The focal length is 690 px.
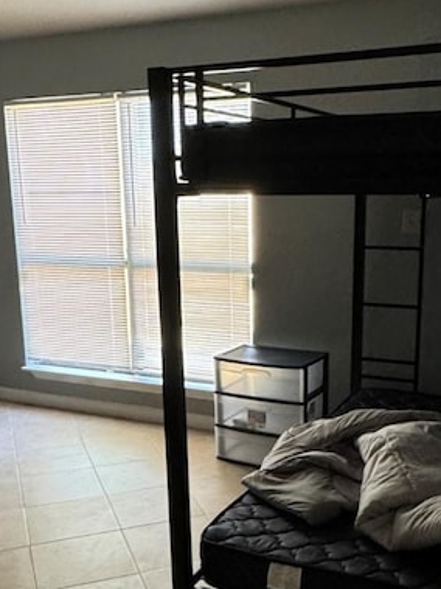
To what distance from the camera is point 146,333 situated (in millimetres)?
4366

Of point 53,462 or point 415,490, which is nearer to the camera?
point 415,490

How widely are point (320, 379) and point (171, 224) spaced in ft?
6.26

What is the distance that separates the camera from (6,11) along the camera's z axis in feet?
12.9

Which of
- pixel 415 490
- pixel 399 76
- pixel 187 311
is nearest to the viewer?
pixel 415 490

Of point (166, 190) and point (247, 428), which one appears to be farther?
point (247, 428)

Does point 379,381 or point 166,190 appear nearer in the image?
point 166,190

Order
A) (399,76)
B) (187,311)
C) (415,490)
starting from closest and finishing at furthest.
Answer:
(415,490)
(399,76)
(187,311)

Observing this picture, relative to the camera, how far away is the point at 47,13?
12.8 ft

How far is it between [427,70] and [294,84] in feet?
2.35

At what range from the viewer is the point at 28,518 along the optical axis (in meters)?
3.07

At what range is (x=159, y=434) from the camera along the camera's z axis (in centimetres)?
411

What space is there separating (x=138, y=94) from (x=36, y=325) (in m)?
1.69

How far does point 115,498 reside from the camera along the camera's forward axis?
3237mm

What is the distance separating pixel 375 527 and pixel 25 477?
7.26 feet

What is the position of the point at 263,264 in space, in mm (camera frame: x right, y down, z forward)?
(239, -148, 3806)

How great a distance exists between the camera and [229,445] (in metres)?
3.63

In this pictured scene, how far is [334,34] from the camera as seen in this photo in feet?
11.5

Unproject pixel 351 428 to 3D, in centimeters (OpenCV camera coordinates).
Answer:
(47, 48, 240)

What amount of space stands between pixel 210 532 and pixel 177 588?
0.70 ft

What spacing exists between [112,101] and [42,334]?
1597mm

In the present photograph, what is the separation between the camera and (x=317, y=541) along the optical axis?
74.4 inches

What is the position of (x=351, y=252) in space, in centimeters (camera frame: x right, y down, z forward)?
(68, -20, 356)
